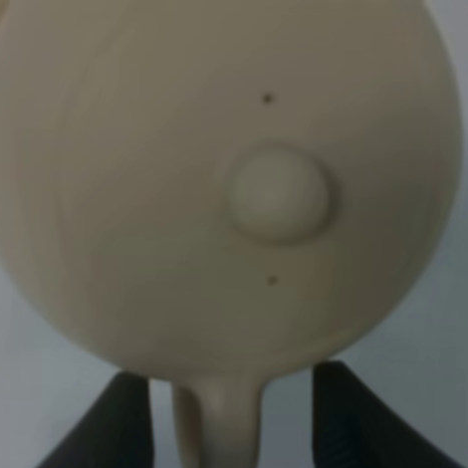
<question>What's the sideways correction so the jaws line up with the loop handle at x=216, y=427?</question>
<answer>For the loop handle at x=216, y=427: 0.2 centimeters left.</answer>
